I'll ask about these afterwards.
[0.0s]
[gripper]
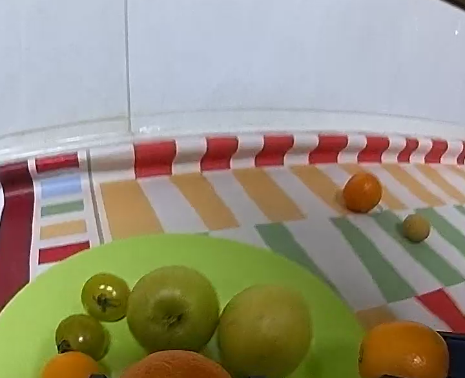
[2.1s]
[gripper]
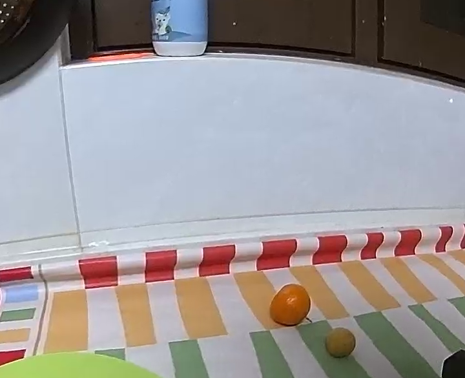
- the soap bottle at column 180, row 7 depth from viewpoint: 0.39m.
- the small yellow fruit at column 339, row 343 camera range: 0.33m.
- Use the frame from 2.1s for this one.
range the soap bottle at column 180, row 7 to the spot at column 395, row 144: 0.32m.
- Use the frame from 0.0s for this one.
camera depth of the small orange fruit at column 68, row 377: 0.15m.
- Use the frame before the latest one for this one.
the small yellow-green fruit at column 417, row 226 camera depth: 0.35m.
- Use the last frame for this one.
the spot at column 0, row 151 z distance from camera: 0.37m.
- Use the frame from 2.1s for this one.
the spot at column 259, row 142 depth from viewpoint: 0.45m.
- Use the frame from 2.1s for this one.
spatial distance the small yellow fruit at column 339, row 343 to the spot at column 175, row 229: 0.22m.
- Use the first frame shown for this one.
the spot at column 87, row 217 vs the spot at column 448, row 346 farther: The spot at column 87, row 217.
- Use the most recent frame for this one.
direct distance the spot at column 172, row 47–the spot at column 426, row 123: 0.35m.
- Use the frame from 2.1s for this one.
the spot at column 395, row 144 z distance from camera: 0.51m.
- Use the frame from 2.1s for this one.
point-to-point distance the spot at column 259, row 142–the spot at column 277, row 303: 0.18m.
